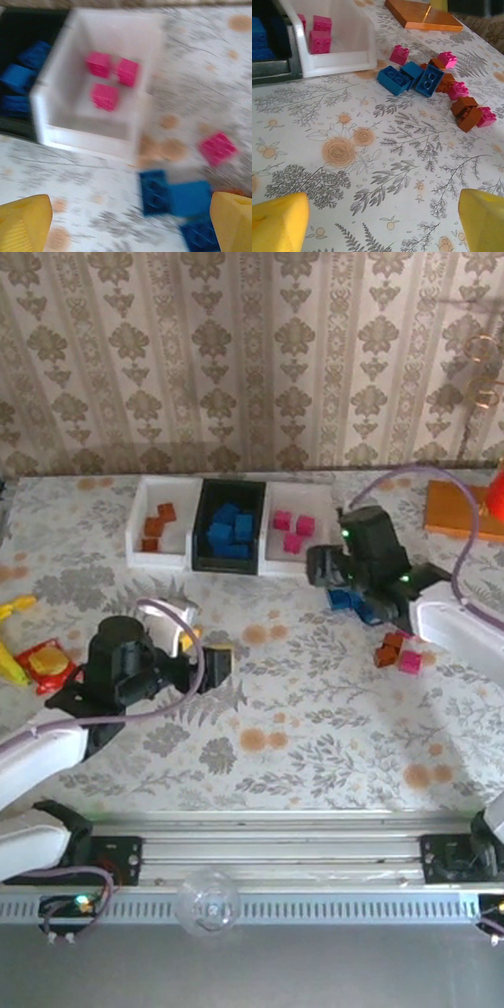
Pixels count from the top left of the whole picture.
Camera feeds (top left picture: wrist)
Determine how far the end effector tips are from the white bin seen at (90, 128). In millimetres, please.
approx. 202 millimetres

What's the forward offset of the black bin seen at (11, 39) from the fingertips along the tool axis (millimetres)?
approx. 270 millimetres

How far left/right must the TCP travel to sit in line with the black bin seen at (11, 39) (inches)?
left 7.0 inches

